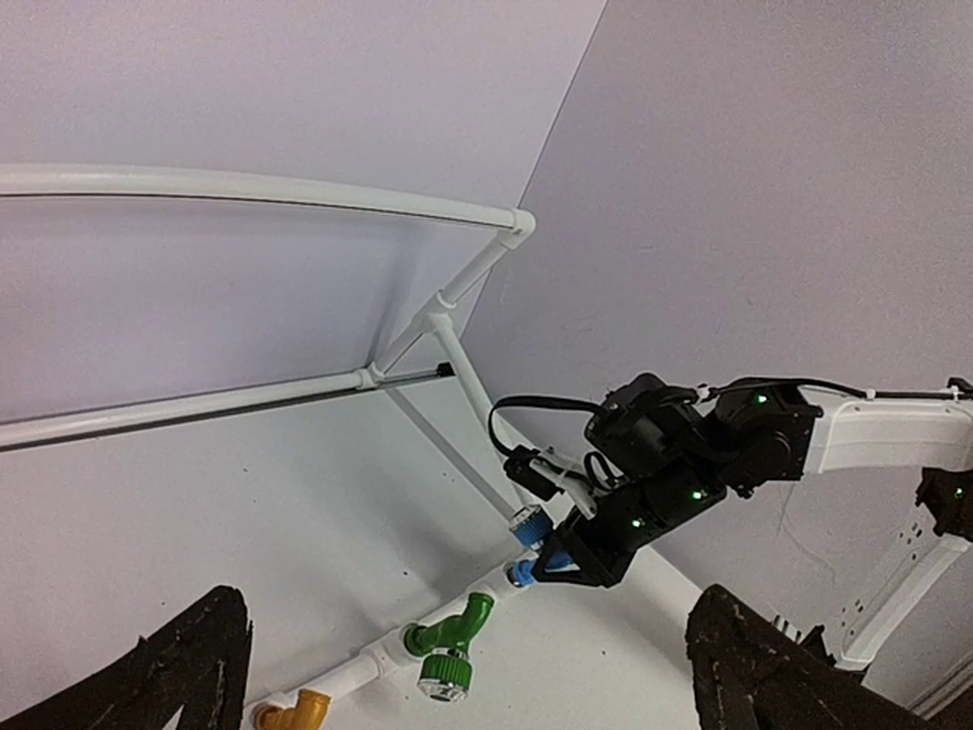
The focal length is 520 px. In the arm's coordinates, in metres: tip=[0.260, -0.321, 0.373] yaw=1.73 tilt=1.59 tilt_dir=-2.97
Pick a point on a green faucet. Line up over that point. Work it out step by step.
Green faucet: pixel (446, 651)
Spot straight below the gripper: below the image
Error right in the image ≈ 0.080 m
Error up in the image ≈ 0.159 m
Image right, in the arm's axes = (cos(yaw), sin(yaw)) = (cos(1.73), sin(1.73)) = (-0.159, 0.987)
Image up, in the arm's axes = (-sin(yaw), cos(yaw)) = (-0.987, -0.159)
Move = error right × image right + error up × image up = 0.080 × (-0.159, 0.987) + 0.159 × (-0.987, -0.159) = (-0.170, 0.054) m
Target = tip + move = (0.260, -0.321) + (-0.170, 0.054) = (0.090, -0.267) m
Distance to move = √((-0.170)² + 0.054²) = 0.178 m
Already lined up (within 0.02 m)? 0.178 ≥ 0.02, so no
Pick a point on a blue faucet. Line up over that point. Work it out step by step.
Blue faucet: pixel (531, 528)
Spot straight below the gripper: below the image
Error right in the image ≈ 0.145 m
Error up in the image ≈ 0.294 m
Image right, in the arm's axes = (cos(yaw), sin(yaw)) = (cos(1.73), sin(1.73)) = (-0.159, 0.987)
Image up, in the arm's axes = (-sin(yaw), cos(yaw)) = (-0.987, -0.159)
Move = error right × image right + error up × image up = 0.145 × (-0.159, 0.987) + 0.294 × (-0.987, -0.159) = (-0.313, 0.096) m
Target = tip + move = (0.260, -0.321) + (-0.313, 0.096) = (-0.053, -0.225) m
Distance to move = √((-0.313)² + 0.096²) = 0.327 m
Already lined up (within 0.02 m)? 0.327 ≥ 0.02, so no
